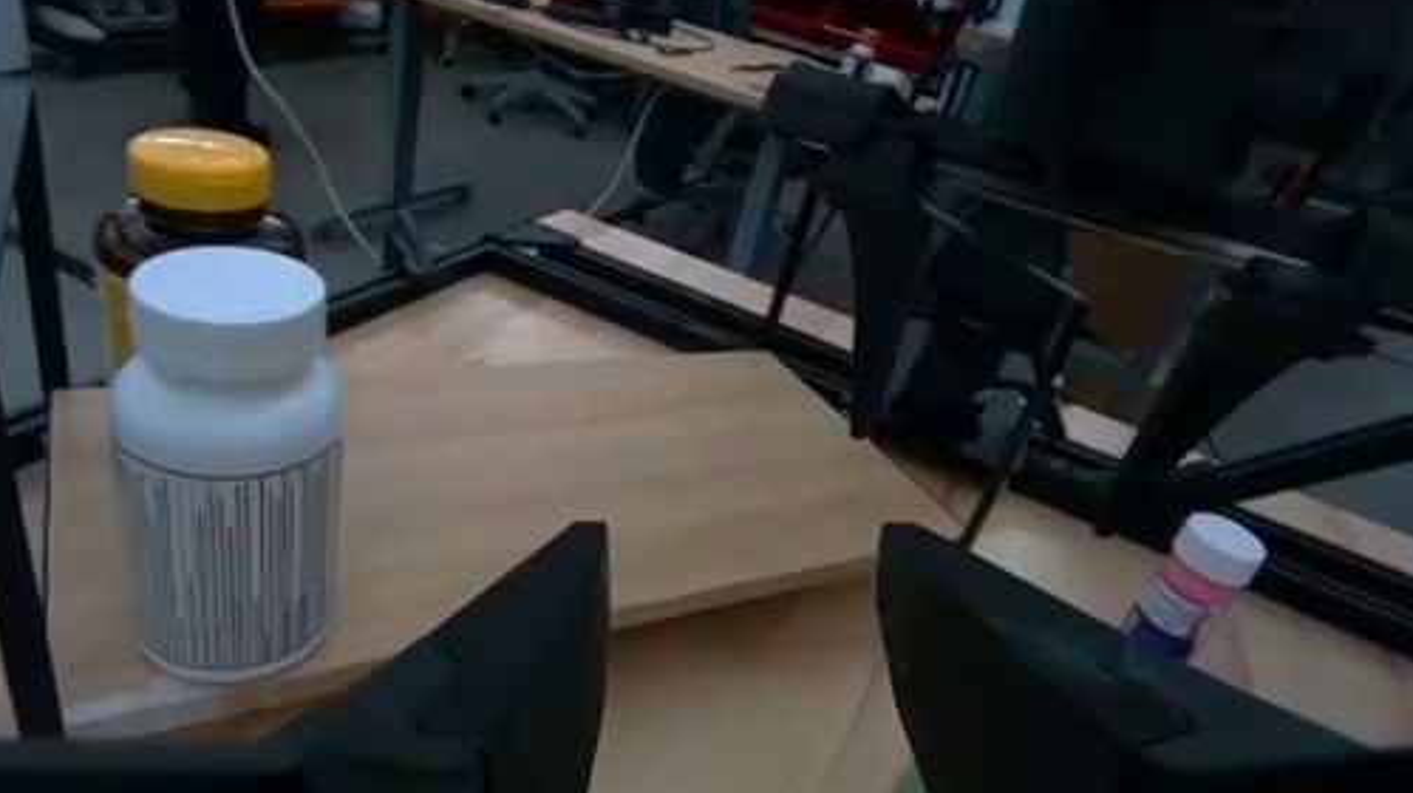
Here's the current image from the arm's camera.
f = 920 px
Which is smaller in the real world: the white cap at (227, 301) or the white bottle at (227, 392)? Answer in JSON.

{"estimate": "white cap"}

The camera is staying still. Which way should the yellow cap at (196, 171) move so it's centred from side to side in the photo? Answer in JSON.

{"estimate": "right"}

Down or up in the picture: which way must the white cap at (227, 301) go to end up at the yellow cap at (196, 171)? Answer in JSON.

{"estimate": "up"}

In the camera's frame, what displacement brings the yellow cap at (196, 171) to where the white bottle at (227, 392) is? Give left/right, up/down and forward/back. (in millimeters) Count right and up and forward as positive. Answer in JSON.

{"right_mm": 42, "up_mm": -77, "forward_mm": -63}

